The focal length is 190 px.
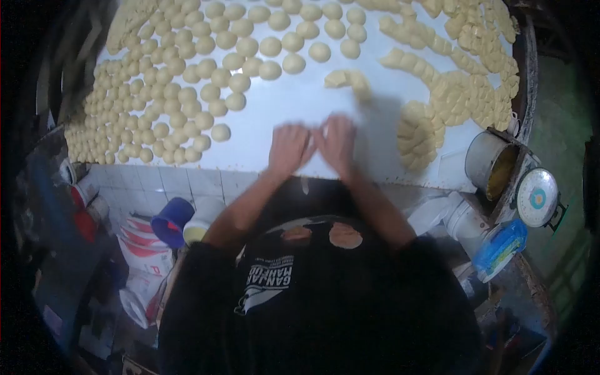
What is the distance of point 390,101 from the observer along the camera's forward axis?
430mm

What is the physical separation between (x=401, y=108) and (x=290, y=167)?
334mm

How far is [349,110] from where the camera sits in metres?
0.436

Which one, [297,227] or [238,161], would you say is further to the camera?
[238,161]

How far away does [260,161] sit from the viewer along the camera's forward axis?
49.1 centimetres

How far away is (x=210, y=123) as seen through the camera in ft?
1.402

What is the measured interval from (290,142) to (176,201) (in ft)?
5.018

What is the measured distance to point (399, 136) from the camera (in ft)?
1.558

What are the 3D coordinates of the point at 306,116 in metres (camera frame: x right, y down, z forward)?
(0.000, -0.161, 0.435)

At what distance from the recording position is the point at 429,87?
394mm

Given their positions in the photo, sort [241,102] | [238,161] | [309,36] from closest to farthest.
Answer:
[309,36], [241,102], [238,161]

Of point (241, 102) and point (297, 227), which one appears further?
point (241, 102)

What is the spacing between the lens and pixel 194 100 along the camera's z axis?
14.87 inches

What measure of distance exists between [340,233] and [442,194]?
2.933 ft

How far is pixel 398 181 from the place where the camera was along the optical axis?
0.564 m

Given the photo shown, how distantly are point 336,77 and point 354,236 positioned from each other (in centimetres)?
33.7

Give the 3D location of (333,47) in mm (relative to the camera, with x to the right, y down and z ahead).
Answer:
(63, -316, 355)

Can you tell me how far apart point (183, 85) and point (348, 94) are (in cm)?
41.6

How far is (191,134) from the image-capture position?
434mm

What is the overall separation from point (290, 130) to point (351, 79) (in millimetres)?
191

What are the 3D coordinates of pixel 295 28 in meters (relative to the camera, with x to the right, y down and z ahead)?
(-0.023, -0.349, 0.322)

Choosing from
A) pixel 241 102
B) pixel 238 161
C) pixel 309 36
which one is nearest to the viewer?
pixel 309 36
